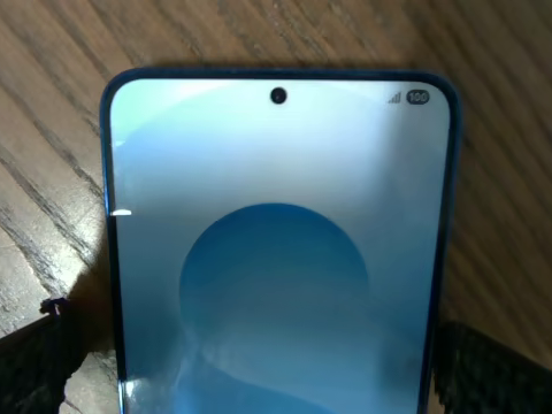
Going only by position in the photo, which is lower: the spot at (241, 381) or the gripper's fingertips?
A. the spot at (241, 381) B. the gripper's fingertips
A
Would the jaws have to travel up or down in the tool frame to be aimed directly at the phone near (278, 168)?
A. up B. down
A
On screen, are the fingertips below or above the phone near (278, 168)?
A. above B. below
B
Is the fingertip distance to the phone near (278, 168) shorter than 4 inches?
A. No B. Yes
B
